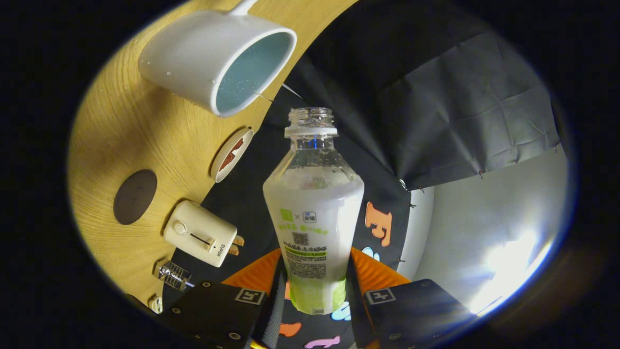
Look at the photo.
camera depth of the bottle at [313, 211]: 0.079 m
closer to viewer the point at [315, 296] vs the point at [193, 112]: The point at [315, 296]
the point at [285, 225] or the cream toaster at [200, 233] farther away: The cream toaster at [200, 233]
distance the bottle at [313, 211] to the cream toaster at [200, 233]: 0.301 m
